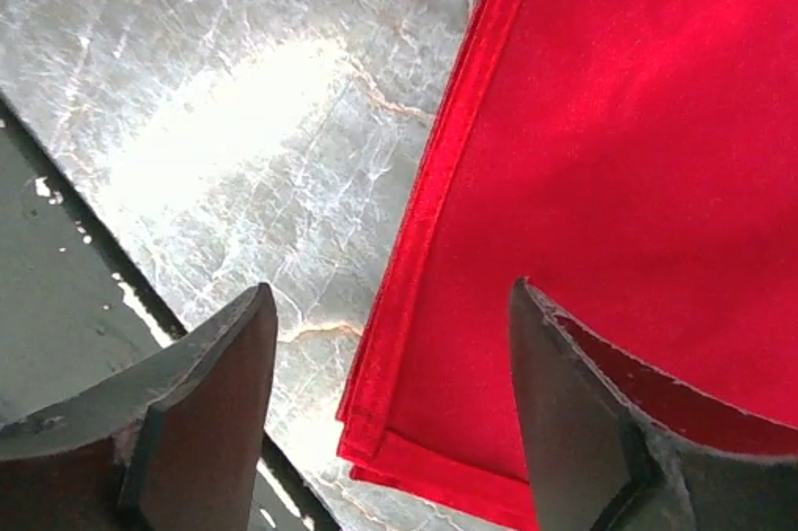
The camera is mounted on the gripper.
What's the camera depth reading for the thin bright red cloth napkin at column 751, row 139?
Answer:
6.5 in
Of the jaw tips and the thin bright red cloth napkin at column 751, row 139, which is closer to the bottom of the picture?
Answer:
the jaw tips
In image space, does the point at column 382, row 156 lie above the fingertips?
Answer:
yes
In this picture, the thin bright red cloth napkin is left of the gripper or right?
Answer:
right
